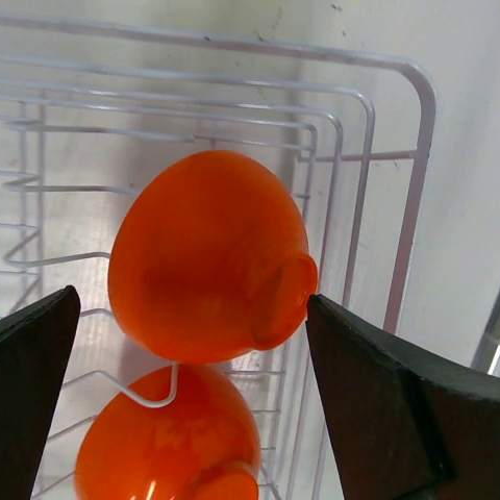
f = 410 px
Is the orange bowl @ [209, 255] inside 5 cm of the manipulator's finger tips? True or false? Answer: True.
